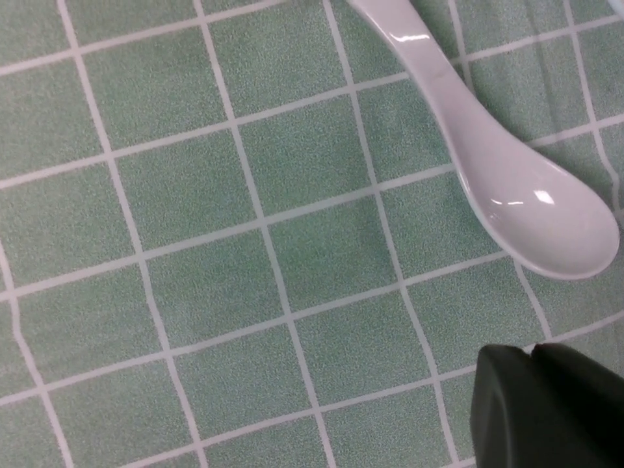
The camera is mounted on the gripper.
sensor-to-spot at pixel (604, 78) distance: 247 millimetres
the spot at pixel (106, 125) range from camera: 220 millimetres
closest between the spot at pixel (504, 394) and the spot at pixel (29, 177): the spot at pixel (504, 394)
